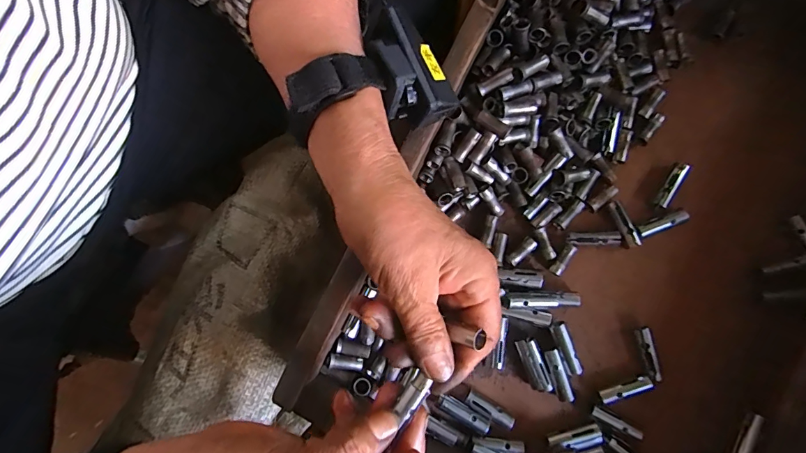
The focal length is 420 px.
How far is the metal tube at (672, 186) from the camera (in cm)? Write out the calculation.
Endpoints: (685, 163), (658, 208)
Actual size ≈ 3.9 cm
Apparent size = √((685 − 658)² + (208 − 163)²) = 52 px
Distance = focal length × actual size ÷ apparent size = 420 × 3.9 ÷ 52 = 31.5 cm
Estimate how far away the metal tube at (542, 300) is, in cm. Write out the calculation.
Endpoints: (503, 300), (581, 300)
Actual size ≈ 5.7 cm
Apparent size = 581 − 503 = 78 px
Distance = focal length × actual size ÷ apparent size = 420 × 5.7 ÷ 78 = 30.7 cm
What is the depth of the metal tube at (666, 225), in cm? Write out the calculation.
Endpoints: (639, 232), (688, 213)
Actual size ≈ 3.9 cm
Apparent size = √((688 − 639)² + (232 − 213)²) = 53 px
Distance = focal length × actual size ÷ apparent size = 420 × 3.9 ÷ 53 = 30.9 cm
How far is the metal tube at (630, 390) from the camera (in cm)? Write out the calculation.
Endpoints: (600, 399), (652, 381)
Actual size ≈ 3.9 cm
Apparent size = √((652 − 600)² + (399 − 381)²) = 55 px
Distance = focal length × actual size ÷ apparent size = 420 × 3.9 ÷ 55 = 29.8 cm
